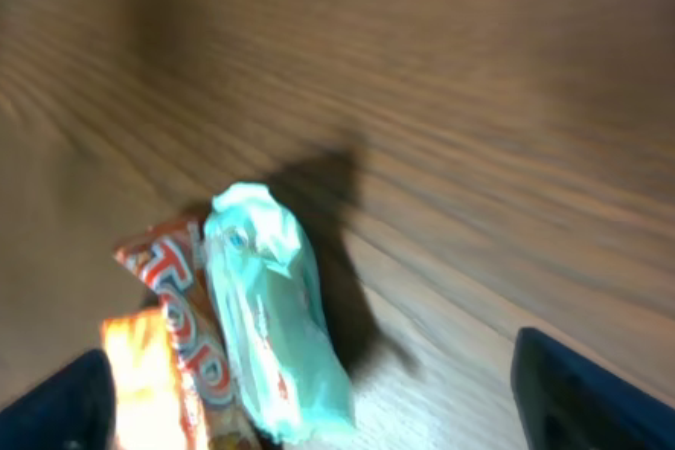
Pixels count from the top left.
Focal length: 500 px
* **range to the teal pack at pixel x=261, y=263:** 0.222 m.
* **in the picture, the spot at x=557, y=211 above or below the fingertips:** Above.
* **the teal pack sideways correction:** Left: 0.018 m.
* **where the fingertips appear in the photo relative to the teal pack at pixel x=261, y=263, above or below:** Below.
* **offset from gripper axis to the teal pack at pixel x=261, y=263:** Left: 0.018 m; down: 0.047 m.
